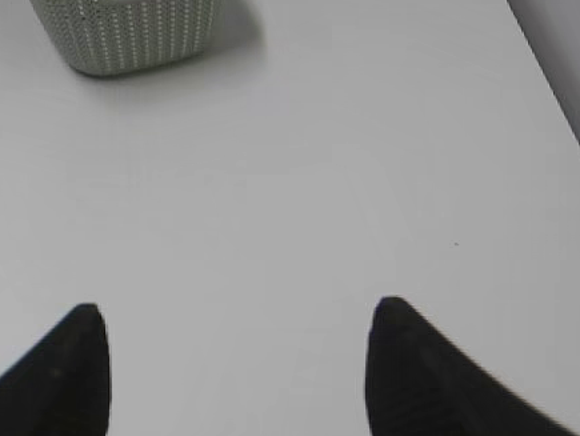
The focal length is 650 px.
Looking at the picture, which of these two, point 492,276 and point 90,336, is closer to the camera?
point 90,336

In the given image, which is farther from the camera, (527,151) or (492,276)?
(527,151)

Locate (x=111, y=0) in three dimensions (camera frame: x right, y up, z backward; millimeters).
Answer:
(-118, 143, -426)

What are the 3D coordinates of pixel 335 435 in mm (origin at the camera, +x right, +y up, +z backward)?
(23, -111, -338)

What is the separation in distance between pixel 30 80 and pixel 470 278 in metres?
0.342

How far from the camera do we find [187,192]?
42.7cm

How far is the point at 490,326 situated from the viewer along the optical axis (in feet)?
1.263

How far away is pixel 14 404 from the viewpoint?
0.082m

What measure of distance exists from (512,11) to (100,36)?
1.194ft

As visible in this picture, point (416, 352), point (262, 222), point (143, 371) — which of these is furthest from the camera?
point (262, 222)

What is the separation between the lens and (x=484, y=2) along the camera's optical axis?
1.882 feet

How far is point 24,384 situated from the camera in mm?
87

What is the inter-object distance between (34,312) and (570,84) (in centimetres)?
41.9

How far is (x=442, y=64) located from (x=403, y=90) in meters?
0.045

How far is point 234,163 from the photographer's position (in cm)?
44.6

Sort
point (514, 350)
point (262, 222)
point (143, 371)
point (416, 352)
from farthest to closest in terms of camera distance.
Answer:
point (262, 222)
point (514, 350)
point (143, 371)
point (416, 352)

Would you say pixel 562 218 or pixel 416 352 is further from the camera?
pixel 562 218

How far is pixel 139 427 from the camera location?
33.2 centimetres

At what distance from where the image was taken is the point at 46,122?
456 millimetres

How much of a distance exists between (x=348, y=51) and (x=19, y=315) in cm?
31.8

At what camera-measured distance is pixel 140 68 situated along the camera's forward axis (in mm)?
494

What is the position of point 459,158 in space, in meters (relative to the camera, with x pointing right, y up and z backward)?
(0.117, 0.042, -0.463)

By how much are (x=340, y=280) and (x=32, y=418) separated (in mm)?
322
